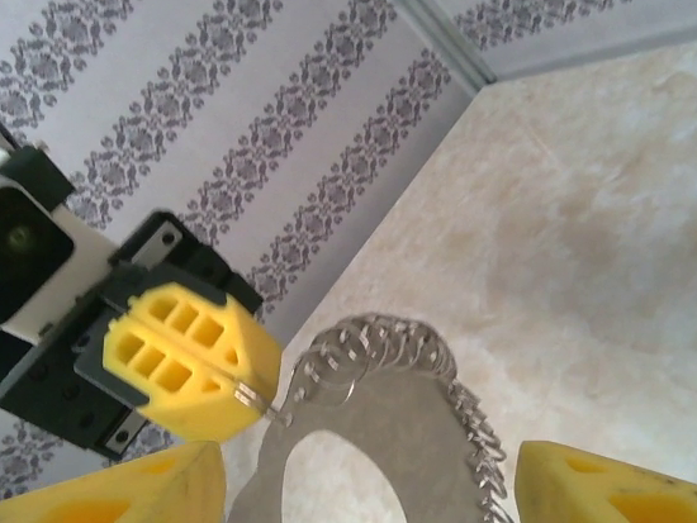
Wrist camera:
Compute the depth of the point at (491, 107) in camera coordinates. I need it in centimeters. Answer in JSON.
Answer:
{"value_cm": 73.5}
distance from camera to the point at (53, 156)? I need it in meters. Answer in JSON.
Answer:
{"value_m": 0.663}
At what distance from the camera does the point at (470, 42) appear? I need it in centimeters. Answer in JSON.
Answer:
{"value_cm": 79.6}
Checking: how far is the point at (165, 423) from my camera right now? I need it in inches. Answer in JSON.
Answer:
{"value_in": 6.7}
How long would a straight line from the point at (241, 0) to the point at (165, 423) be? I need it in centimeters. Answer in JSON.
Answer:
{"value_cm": 68.5}
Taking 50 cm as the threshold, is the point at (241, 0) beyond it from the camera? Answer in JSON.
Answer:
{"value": true}
